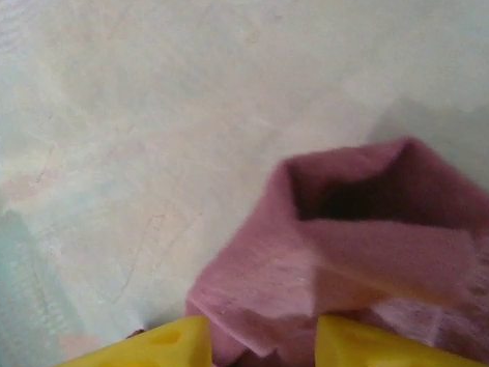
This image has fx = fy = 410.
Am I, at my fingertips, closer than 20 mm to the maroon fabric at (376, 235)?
No
